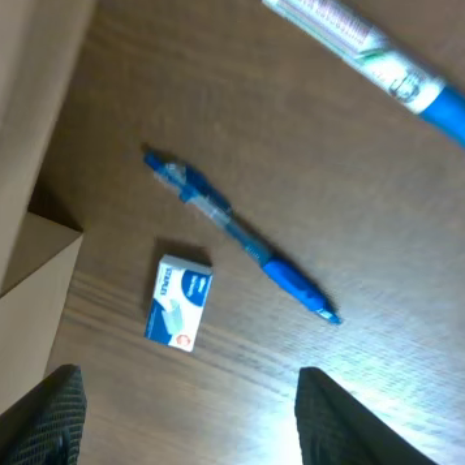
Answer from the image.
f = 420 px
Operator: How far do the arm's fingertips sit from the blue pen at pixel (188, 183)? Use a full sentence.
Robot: From the fingertips, the distance to the blue pen at pixel (188, 183) comes to 14.8 centimetres.
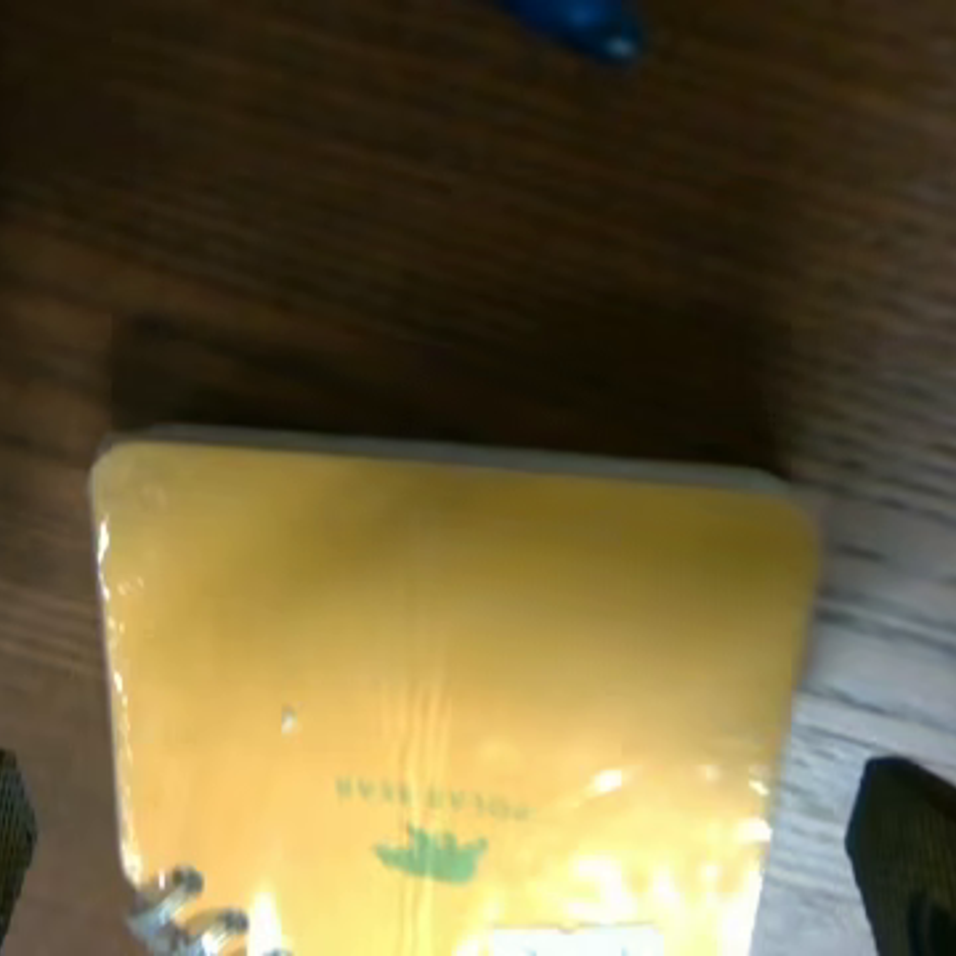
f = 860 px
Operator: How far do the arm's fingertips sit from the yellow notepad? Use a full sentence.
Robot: From the fingertips, the distance to the yellow notepad comes to 1.6 centimetres.
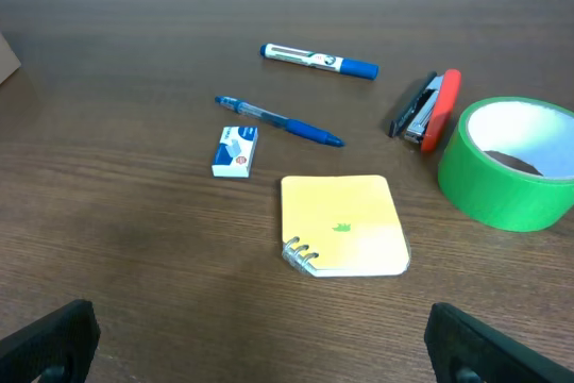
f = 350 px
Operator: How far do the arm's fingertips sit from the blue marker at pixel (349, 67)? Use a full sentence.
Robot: From the fingertips, the distance to the blue marker at pixel (349, 67) comes to 33.8 centimetres.
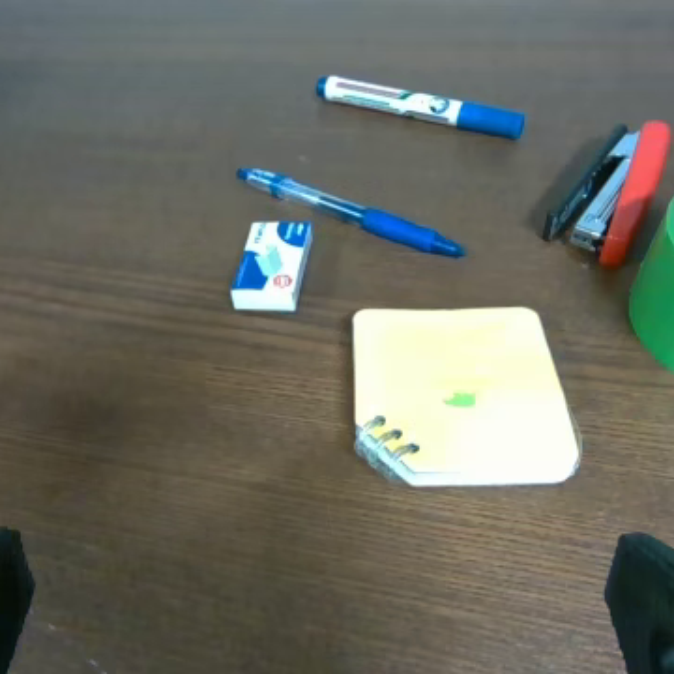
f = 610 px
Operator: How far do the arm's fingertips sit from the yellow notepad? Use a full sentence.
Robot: From the fingertips, the distance to the yellow notepad comes to 14.8 centimetres.
